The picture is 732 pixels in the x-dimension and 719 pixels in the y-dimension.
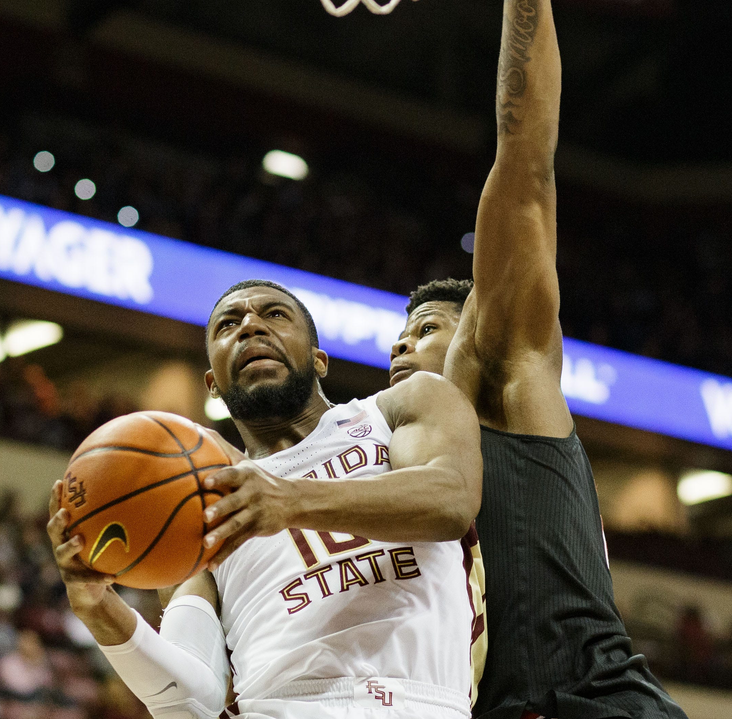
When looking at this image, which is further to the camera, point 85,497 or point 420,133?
point 420,133

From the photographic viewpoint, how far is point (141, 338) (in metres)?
14.7

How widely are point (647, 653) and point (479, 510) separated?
12.3 metres

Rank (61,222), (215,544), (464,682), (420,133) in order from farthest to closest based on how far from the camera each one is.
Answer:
(420,133), (61,222), (464,682), (215,544)

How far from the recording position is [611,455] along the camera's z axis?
20649 mm

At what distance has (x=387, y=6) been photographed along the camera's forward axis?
12.4ft

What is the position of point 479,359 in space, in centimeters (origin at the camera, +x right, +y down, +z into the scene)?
(25, 0, 301)

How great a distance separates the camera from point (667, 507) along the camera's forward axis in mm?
20457

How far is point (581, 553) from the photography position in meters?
2.91

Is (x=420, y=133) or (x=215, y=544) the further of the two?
(x=420, y=133)

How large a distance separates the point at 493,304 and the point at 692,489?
63.8ft

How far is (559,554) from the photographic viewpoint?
289 cm

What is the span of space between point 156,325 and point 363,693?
466 inches

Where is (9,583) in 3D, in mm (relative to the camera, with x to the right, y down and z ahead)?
(-2639, 1656, 10195)

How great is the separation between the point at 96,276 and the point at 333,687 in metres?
11.5

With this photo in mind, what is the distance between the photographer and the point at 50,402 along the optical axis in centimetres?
1488

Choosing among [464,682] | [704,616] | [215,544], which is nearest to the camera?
[215,544]

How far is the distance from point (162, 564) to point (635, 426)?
47.1 ft

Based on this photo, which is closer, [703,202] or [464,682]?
[464,682]

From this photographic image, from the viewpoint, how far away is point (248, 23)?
20215mm

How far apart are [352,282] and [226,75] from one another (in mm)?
5886

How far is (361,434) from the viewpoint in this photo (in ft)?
9.32

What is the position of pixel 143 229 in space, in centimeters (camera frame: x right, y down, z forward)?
(-231, -135, 1431)
